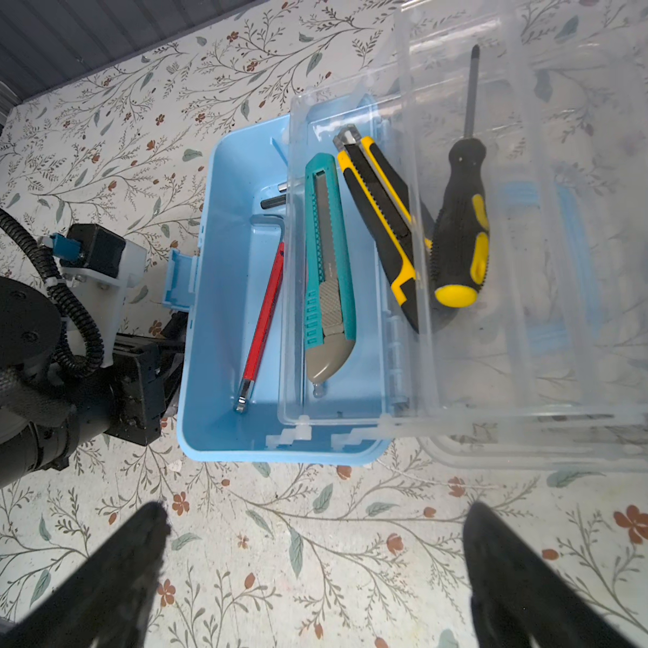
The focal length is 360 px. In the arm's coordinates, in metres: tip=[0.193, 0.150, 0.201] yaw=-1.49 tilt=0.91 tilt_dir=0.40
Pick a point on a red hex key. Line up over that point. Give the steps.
Red hex key: at (264, 314)
Going straight down, the gripper lands at: (411, 489)
Error right in the image ~ -0.119 m
Error up in the image ~ 0.139 m
Image right, in the arm's axes = (cos(yaw), sin(yaw)) = (cos(-1.49), sin(-1.49)) = (0.081, -0.997)
Image up, in the arm's axes = (-sin(yaw), cos(yaw)) = (0.997, 0.081)
Move = error right * image right + error up * image up = -0.119 * (0.081, -0.997) + 0.139 * (0.997, 0.081) = (0.129, 0.130) m
Goal = tip + move = (0.193, 0.150) + (0.129, 0.130) = (0.322, 0.280) m
Distance to move = sqrt(0.129**2 + 0.130**2) = 0.183 m
Lined up already (within 0.02 m)? 0.183 >= 0.02, so no
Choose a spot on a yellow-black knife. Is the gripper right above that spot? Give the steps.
Yellow-black knife: at (381, 214)
Going straight down, the gripper lands at: (411, 489)
Error right in the image ~ 0.008 m, ignoring height (the point only appears left of the landing spot because of the viewpoint)
Error up in the image ~ 0.154 m
Image right, in the arm's axes = (cos(yaw), sin(yaw)) = (cos(-1.49), sin(-1.49)) = (0.081, -0.997)
Image up, in the arm's axes = (-sin(yaw), cos(yaw)) = (0.997, 0.081)
Move = error right * image right + error up * image up = 0.008 * (0.081, -0.997) + 0.154 * (0.997, 0.081) = (0.154, 0.004) m
Goal = tip + move = (0.193, 0.150) + (0.154, 0.004) = (0.347, 0.154) m
Distance to move = sqrt(0.154**2 + 0.004**2) = 0.154 m
Lined up (within 0.02 m)? 0.154 >= 0.02, so no
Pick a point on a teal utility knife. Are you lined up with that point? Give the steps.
Teal utility knife: at (326, 269)
Going straight down, the gripper lands at: (411, 489)
Error right in the image ~ -0.032 m
Error up in the image ~ 0.127 m
Image right, in the arm's axes = (cos(yaw), sin(yaw)) = (cos(-1.49), sin(-1.49)) = (0.081, -0.997)
Image up, in the arm's axes = (-sin(yaw), cos(yaw)) = (0.997, 0.081)
Move = error right * image right + error up * image up = -0.032 * (0.081, -0.997) + 0.127 * (0.997, 0.081) = (0.124, 0.042) m
Goal = tip + move = (0.193, 0.150) + (0.124, 0.042) = (0.317, 0.192) m
Distance to move = sqrt(0.124**2 + 0.042**2) = 0.131 m
Lined up (within 0.02 m)? 0.131 >= 0.02, so no
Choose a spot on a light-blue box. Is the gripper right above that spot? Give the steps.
Light-blue box: at (219, 281)
Going straight down, the gripper lands at: (411, 489)
Error right in the image ~ -0.151 m
Error up in the image ~ 0.163 m
Image right, in the arm's axes = (cos(yaw), sin(yaw)) = (cos(-1.49), sin(-1.49)) = (0.081, -0.997)
Image up, in the arm's axes = (-sin(yaw), cos(yaw)) = (0.997, 0.081)
Move = error right * image right + error up * image up = -0.151 * (0.081, -0.997) + 0.163 * (0.997, 0.081) = (0.150, 0.164) m
Goal = tip + move = (0.193, 0.150) + (0.150, 0.164) = (0.343, 0.314) m
Distance to move = sqrt(0.150**2 + 0.164**2) = 0.222 m
Lined up (within 0.02 m)? 0.222 >= 0.02, so no
